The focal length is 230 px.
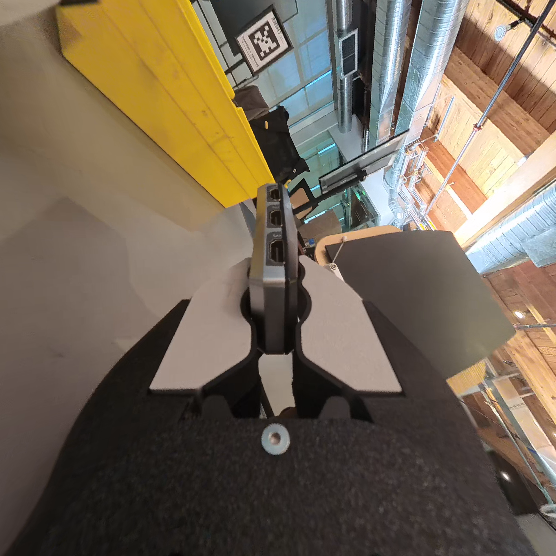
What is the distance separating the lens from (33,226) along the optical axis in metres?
0.113

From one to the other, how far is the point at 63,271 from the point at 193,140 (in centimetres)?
23.6

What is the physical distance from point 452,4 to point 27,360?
3.831m

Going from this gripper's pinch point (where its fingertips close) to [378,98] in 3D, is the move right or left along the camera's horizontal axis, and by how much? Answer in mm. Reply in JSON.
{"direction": "right", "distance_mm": 1666}

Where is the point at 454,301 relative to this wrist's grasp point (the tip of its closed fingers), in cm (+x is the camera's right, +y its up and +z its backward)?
(37.0, -6.0, -34.5)

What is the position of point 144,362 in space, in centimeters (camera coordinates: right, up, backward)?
(-3.9, -2.5, -6.9)

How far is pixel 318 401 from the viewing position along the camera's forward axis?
0.072 meters

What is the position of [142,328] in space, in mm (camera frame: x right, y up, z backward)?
(-85, -32, -147)

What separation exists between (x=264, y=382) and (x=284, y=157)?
1.763 meters

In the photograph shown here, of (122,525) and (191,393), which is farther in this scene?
(191,393)

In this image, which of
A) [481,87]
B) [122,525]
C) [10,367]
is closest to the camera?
[122,525]

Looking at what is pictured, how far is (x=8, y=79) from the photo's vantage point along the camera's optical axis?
0.135 m

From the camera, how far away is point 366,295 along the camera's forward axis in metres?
0.423

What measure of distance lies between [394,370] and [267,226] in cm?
7.3

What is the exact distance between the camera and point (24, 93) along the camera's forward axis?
14.1 centimetres

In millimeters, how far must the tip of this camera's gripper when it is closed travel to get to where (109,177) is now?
149

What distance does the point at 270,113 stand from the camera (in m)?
1.561

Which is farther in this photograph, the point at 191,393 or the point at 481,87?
the point at 481,87

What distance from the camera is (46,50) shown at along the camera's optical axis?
0.573 feet

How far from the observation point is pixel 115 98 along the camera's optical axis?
0.222 m

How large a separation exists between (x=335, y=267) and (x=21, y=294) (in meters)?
0.393

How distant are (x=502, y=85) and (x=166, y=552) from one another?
11.722ft

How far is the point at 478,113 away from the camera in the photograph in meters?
2.760

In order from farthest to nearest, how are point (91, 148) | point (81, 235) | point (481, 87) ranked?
1. point (481, 87)
2. point (91, 148)
3. point (81, 235)

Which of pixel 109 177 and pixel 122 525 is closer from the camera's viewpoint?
pixel 122 525

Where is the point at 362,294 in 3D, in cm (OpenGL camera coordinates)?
(15.3, -3.1, -42.1)

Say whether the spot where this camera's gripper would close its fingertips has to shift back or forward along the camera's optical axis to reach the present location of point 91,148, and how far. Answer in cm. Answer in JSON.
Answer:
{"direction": "forward", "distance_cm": 3.0}
